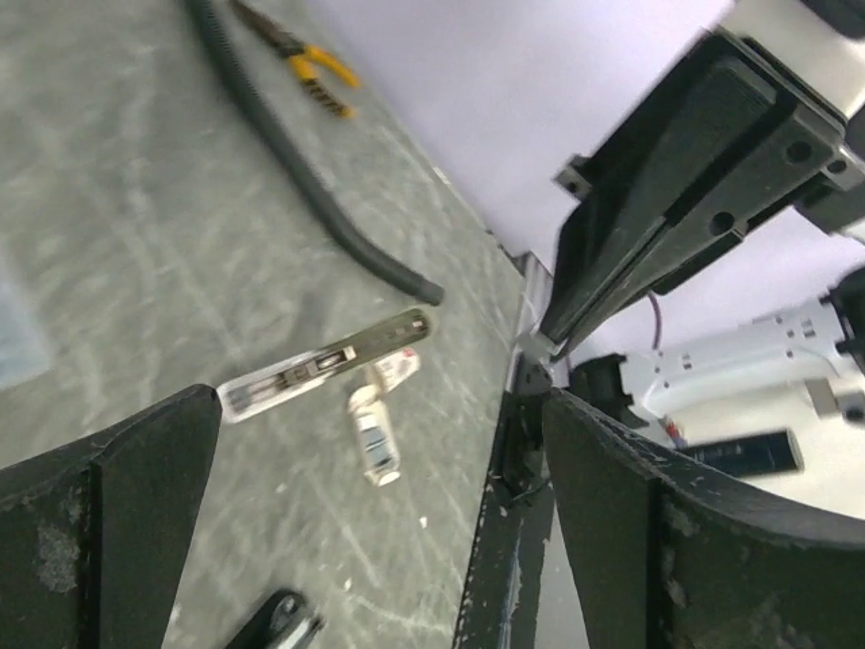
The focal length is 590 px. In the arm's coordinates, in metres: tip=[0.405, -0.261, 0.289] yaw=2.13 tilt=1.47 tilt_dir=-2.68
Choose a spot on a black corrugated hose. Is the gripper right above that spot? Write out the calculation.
Black corrugated hose: at (388, 269)
Going straight down, the gripper lands at: (45, 539)
Offset right in the picture ≈ 0.229 m
Offset up in the picture ≈ 0.293 m
Picture right, in the arm's axes = (cos(yaw), sin(yaw)) = (cos(2.13), sin(2.13)) = (-0.531, 0.848)
Picture up, in the arm's axes = (-sin(yaw), cos(yaw)) = (-0.848, -0.531)
Move = offset right · picture right + offset up · picture up = 0.229 · (-0.531, 0.848) + 0.293 · (-0.848, -0.531) = (-0.370, 0.039) m
Goal = tip + move = (0.405, -0.261) + (-0.370, 0.039) = (0.035, -0.222) m
Distance to move = √((-0.370)² + 0.039²) = 0.372 m
Lined up (within 0.02 m)? 0.372 ≥ 0.02, so no
